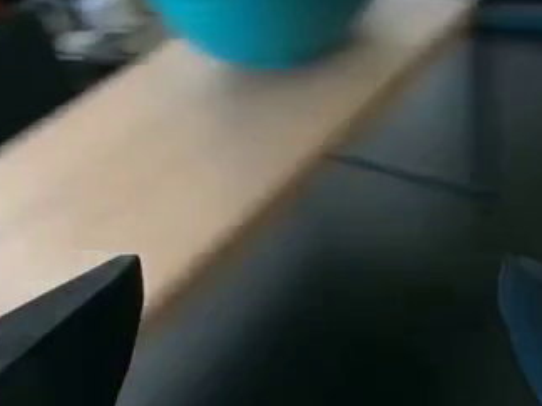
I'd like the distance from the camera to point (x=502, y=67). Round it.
About 52 centimetres from the camera.
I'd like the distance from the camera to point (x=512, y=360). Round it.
About 30 centimetres from the camera.
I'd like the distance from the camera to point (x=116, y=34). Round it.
About 332 centimetres from the camera.
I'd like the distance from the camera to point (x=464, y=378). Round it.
About 30 centimetres from the camera.
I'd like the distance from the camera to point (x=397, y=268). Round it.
About 37 centimetres from the camera.
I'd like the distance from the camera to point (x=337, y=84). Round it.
About 28 centimetres from the camera.
